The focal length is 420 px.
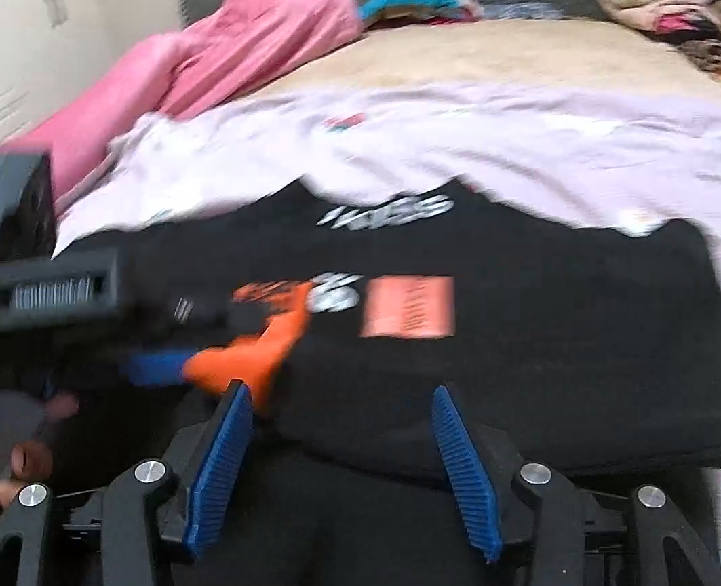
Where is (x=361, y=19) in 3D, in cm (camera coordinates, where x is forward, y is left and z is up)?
(127.3, -1.5, 99.1)

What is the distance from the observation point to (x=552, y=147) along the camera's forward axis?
375 millimetres

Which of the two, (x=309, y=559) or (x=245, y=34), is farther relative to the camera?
(x=245, y=34)

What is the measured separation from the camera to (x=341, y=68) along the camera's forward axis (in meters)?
0.878

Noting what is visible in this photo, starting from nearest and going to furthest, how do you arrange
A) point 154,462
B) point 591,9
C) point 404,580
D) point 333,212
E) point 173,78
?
point 154,462
point 404,580
point 333,212
point 173,78
point 591,9

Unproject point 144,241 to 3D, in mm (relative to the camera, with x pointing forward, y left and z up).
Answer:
(322, 186, 45)

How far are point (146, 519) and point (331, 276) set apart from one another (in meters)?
0.211

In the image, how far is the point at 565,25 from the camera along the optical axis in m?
1.126

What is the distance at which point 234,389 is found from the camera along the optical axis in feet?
0.362

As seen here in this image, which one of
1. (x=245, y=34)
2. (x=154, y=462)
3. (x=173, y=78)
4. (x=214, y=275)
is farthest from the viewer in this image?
(x=245, y=34)

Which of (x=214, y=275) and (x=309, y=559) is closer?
(x=309, y=559)

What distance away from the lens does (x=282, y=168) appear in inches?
16.62

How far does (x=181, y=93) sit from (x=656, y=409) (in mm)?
929

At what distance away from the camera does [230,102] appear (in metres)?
0.833

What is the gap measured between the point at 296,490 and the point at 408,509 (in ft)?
0.162

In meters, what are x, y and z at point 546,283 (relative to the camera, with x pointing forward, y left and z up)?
(0.227, -0.109, 0.005)

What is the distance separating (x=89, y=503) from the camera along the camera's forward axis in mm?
66

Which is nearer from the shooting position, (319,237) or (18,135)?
(319,237)

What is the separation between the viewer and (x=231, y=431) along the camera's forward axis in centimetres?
9.6

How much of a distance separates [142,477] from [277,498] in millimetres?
108

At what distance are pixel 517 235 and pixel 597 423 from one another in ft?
0.466

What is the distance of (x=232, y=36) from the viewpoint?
39.86 inches

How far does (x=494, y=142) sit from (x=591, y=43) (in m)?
0.906
